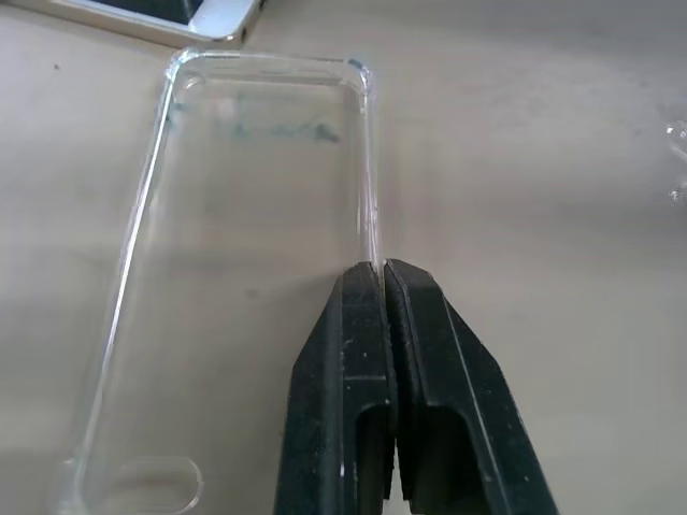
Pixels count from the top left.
Question: Quick one: depth of point (201, 241) in millimetres? Number only.
Answer: 103

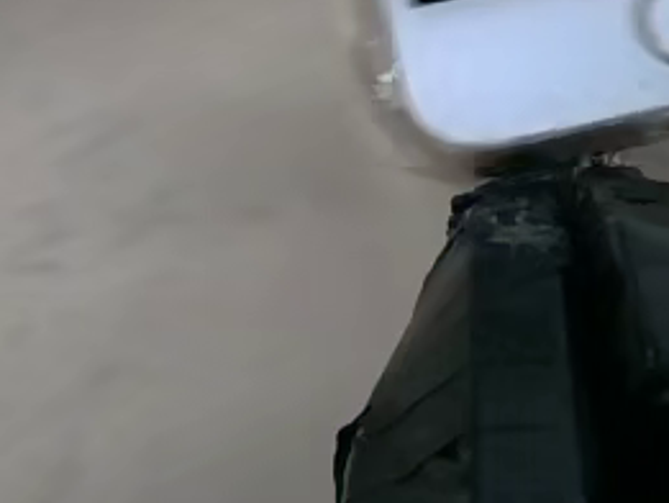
Question: Quick one: depth of point (80, 332) in millimetres? Number only.
Answer: 108

